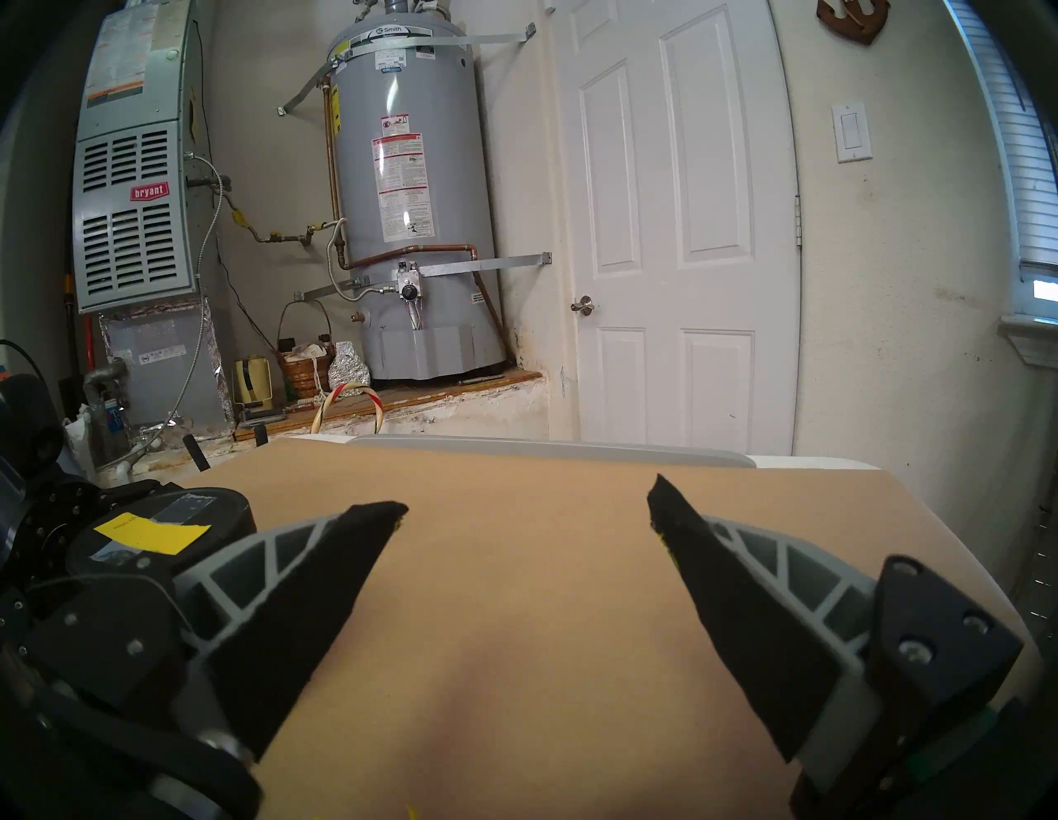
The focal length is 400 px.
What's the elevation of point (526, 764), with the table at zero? Its height is 0 mm.
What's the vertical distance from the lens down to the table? It's 148 mm up.
